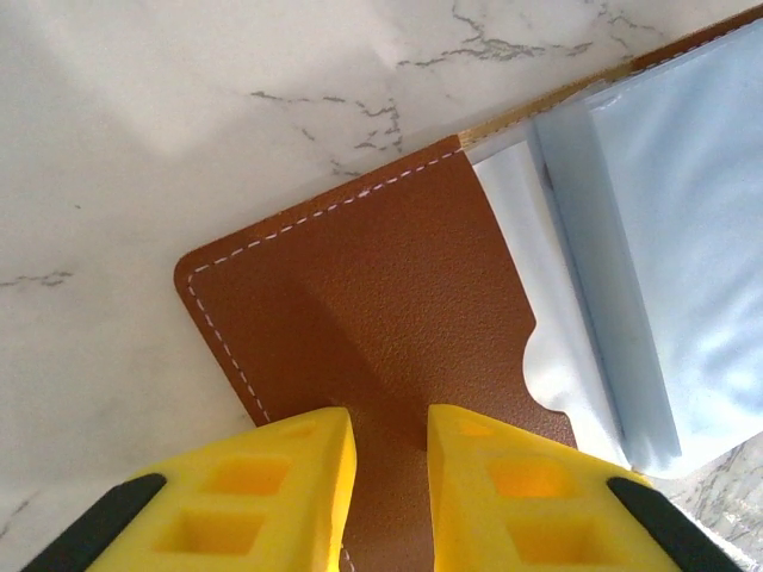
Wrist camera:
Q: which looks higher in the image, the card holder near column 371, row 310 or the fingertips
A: The card holder near column 371, row 310
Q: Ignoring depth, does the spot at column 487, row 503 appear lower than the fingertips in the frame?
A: Yes
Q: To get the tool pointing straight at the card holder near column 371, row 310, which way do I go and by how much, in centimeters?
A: Left 0.3 centimetres / up 2.4 centimetres
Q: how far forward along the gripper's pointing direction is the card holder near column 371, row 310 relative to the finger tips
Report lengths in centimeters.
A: 0.7 centimetres
